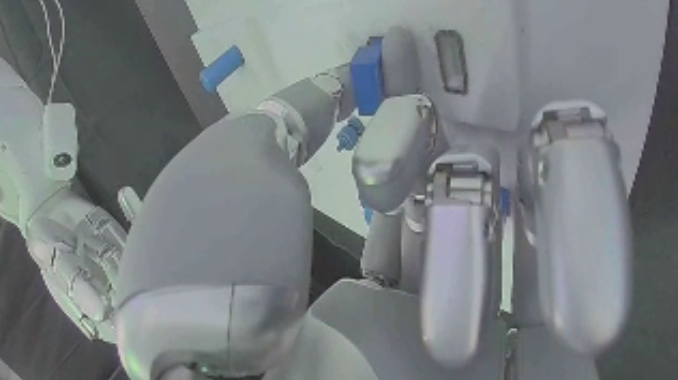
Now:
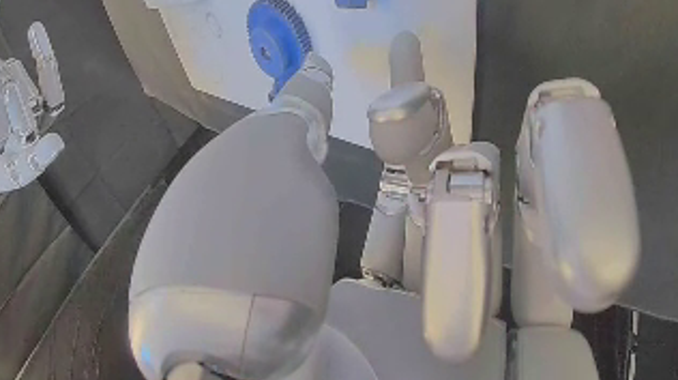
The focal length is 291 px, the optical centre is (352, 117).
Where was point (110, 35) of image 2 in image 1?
[179, 94]
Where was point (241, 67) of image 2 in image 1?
[342, 203]
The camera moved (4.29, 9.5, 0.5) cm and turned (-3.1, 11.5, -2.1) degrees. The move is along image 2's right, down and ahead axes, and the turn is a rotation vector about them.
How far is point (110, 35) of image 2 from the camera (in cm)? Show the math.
Match in image 1: (179, 94)
Lens distortion: too large to triangulate
Depth by eye ≈ 86.7 cm
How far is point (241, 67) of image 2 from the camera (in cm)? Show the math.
Match in image 1: (342, 203)
Lens distortion: too large to triangulate
Depth by eye ≈ 28.7 cm
